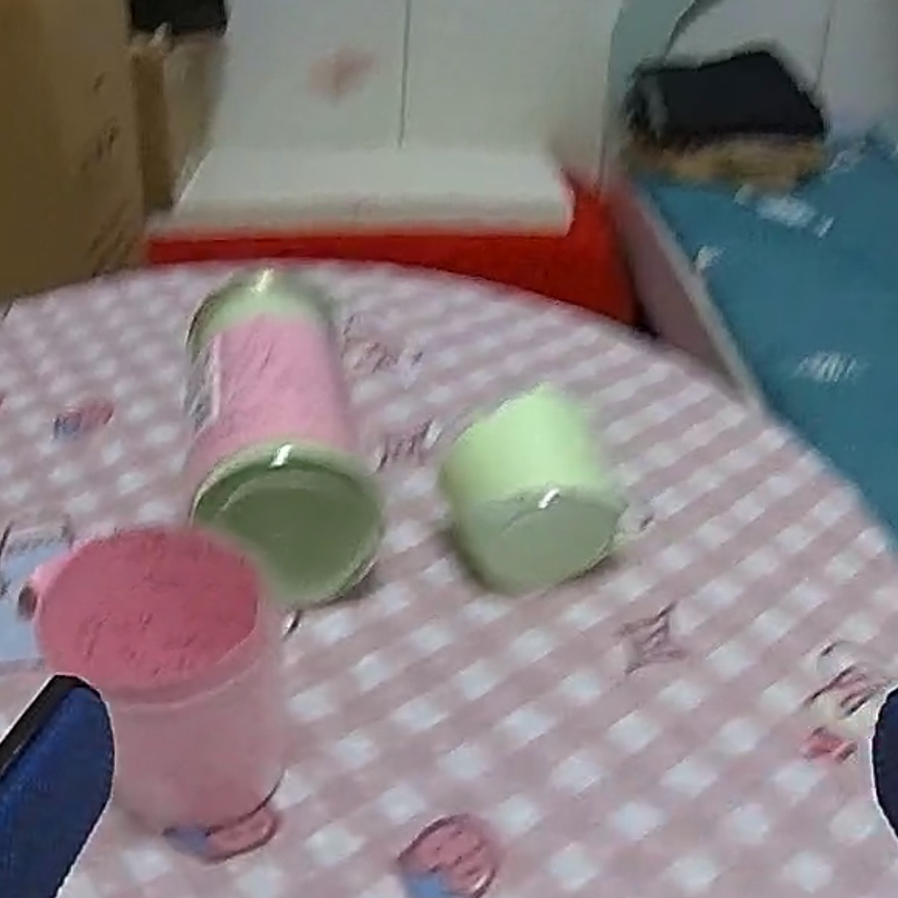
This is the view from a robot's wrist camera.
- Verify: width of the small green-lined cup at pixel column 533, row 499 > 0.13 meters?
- No
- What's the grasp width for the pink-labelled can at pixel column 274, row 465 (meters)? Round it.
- About 0.06 meters
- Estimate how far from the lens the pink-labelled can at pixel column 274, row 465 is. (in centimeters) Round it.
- About 30 centimeters
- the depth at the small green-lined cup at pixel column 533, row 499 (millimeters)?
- About 322 millimeters
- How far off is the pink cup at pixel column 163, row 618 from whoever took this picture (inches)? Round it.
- About 9 inches
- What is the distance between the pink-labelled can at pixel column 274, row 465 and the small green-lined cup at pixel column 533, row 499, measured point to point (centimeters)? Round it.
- About 9 centimeters
